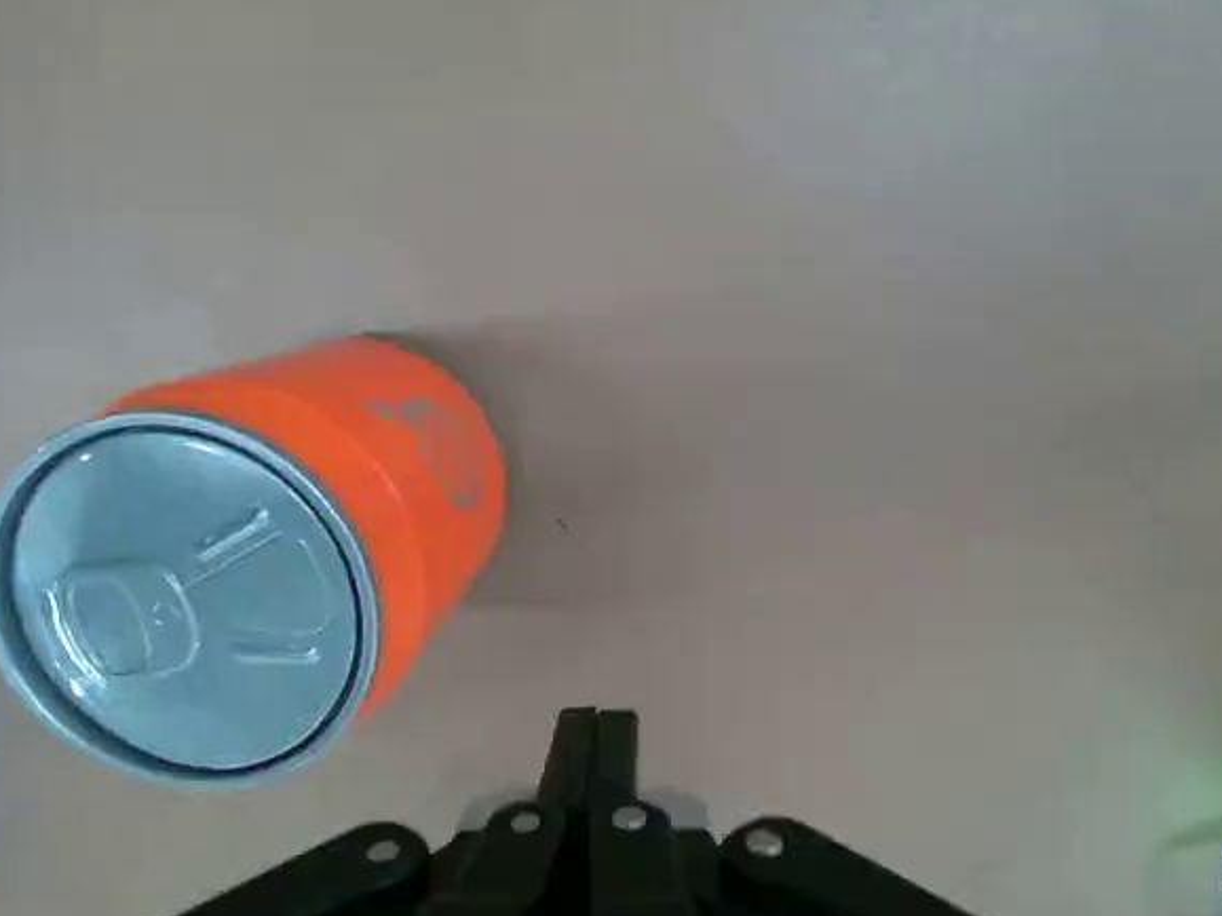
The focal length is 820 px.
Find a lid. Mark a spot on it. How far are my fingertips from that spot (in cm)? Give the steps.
Where the fingertips would meet: pixel (603, 743), depth ≈ 15.6 cm
Lid: pixel (169, 581), depth ≈ 32.4 cm
Forward = object depth - fingertip depth = 32.4 - 15.6 = 16.8 cm
Right of the fingertips ≈ -18.2 cm
Down from the fingertips ≈ -0.5 cm
Total distance = √(forward² + right² + down²) = √(16.8² + (-18.2)² + (-0.5)²) = 24.8 cm
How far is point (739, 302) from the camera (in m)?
0.491
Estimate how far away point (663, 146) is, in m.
0.472
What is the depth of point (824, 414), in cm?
50.4
